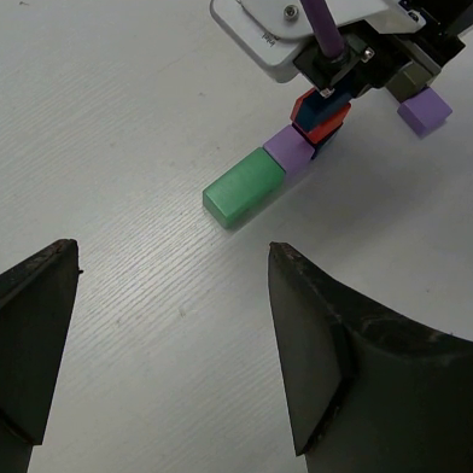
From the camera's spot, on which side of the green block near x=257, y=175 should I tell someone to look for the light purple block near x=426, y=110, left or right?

Right

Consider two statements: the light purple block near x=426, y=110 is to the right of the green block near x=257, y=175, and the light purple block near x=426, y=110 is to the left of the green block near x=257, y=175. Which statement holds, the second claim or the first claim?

The first claim

